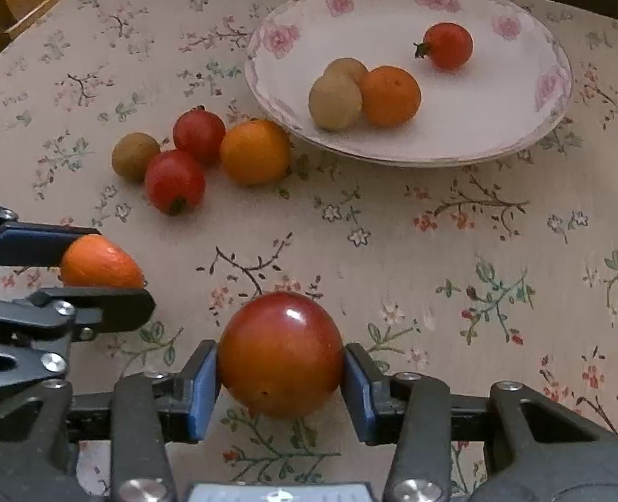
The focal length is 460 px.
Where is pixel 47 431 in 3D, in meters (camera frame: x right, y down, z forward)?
(-0.044, 0.031, 0.066)

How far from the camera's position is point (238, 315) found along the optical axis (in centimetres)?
13.8

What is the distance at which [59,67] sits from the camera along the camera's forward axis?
321 mm

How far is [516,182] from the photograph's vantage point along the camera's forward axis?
0.219 m

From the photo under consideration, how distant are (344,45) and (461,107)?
0.088m

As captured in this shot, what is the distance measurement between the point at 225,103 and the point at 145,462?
0.244m

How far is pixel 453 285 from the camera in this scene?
195mm

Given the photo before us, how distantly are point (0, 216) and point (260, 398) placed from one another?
12.6cm

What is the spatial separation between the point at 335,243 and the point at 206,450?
10.6 centimetres

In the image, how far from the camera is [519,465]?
6.2cm

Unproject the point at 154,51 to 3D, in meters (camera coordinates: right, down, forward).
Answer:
(-0.114, -0.150, 0.315)

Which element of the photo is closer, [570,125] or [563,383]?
[563,383]

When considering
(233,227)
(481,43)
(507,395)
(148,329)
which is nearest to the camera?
(507,395)

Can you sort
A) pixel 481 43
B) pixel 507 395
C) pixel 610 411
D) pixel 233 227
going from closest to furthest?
pixel 507 395
pixel 610 411
pixel 233 227
pixel 481 43

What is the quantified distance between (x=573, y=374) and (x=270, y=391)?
0.416 ft

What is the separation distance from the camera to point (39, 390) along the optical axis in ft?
0.266

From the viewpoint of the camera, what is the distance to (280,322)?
131mm

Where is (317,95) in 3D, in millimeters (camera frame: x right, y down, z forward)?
(5, -76, 220)

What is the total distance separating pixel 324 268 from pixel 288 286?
1.7cm

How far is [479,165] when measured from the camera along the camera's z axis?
0.749ft

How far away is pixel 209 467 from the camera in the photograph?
0.537ft

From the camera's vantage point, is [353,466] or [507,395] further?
[353,466]

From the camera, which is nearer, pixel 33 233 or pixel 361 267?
pixel 33 233
